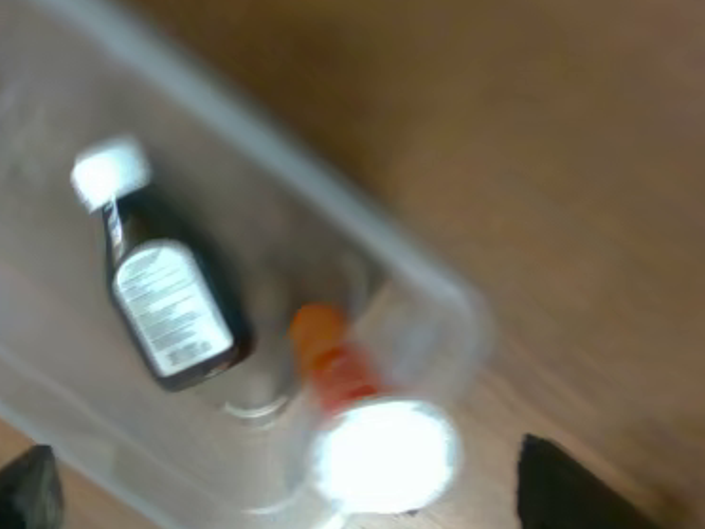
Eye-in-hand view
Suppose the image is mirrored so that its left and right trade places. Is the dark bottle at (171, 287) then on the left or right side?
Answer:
Right
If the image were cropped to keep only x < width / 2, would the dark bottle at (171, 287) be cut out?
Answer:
No
